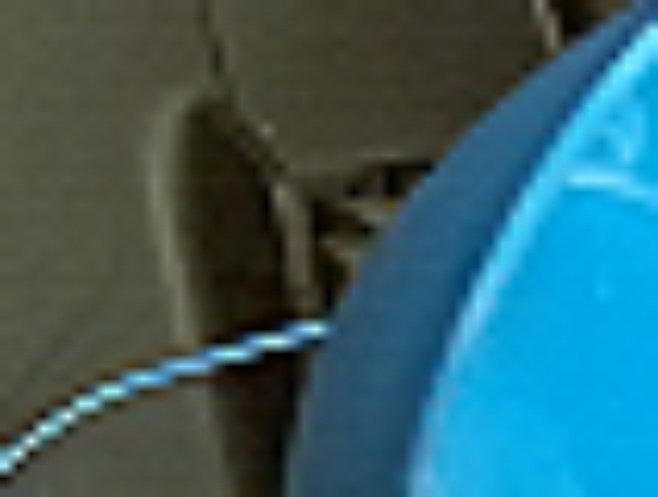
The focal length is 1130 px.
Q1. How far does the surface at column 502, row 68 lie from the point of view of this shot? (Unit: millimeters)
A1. About 541 mm

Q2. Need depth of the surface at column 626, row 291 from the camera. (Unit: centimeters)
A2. About 18.8 cm

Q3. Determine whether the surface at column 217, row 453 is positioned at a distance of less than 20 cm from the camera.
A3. Nope

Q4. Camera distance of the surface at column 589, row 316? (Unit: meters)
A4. About 0.186 m

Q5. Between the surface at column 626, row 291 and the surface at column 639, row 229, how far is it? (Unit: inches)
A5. About 0.4 in

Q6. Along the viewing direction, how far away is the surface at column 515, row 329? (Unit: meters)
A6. About 0.178 m

